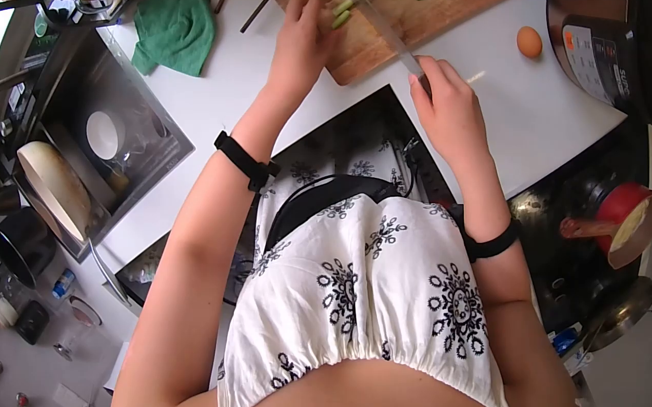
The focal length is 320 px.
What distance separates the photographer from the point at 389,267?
0.278 m

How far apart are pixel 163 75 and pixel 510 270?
600 millimetres

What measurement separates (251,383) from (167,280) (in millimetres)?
138

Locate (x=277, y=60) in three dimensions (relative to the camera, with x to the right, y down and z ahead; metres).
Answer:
(-0.063, -0.177, 0.362)

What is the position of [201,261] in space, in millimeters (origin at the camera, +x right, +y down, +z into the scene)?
(-132, 63, 313)

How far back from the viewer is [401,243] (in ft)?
1.000

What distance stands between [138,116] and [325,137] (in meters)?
0.527

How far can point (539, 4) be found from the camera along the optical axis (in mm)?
332

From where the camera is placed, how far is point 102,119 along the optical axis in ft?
2.118

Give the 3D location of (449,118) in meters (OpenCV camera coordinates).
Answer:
(0.132, -0.090, 0.310)

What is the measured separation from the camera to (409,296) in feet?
0.812

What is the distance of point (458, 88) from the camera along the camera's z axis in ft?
0.985

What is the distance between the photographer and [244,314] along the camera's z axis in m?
0.249

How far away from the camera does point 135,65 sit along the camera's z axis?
0.441 metres

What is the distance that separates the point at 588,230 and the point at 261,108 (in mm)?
538

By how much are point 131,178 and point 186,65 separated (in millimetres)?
538

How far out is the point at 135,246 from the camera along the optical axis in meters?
0.683
